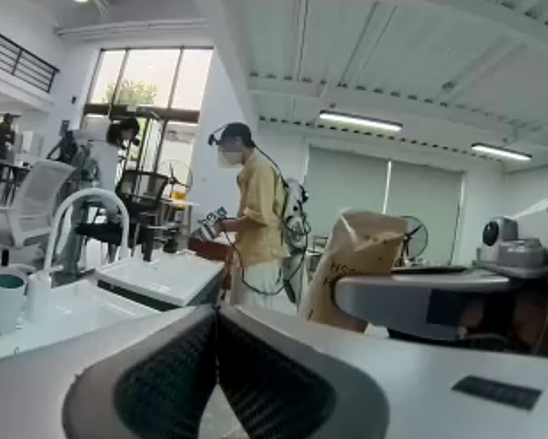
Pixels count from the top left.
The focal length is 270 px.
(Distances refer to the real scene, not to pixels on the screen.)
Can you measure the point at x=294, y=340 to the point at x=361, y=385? roughly 2.4cm
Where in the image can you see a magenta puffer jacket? I don't see the magenta puffer jacket anywhere in the frame.
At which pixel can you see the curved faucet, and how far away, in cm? x=39, y=285, 47.0cm
